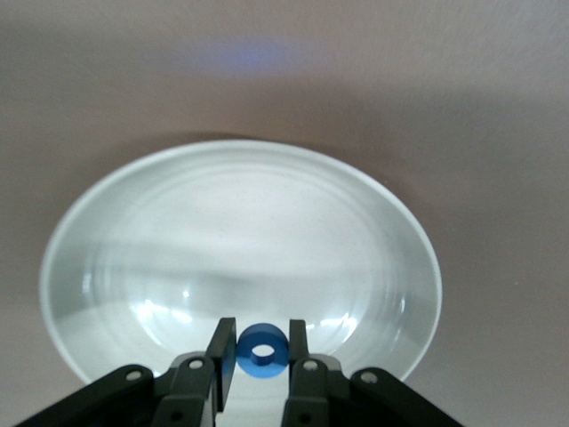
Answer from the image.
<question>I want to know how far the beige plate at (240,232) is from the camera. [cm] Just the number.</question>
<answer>17.6</answer>
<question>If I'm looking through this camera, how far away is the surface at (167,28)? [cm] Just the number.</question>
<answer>13.6</answer>
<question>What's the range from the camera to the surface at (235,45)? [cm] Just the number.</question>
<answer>14.0</answer>
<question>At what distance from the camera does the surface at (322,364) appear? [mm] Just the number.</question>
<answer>118</answer>
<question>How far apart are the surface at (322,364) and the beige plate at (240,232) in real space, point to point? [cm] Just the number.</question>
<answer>8.0</answer>
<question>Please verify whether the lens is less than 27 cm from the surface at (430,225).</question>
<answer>Yes</answer>
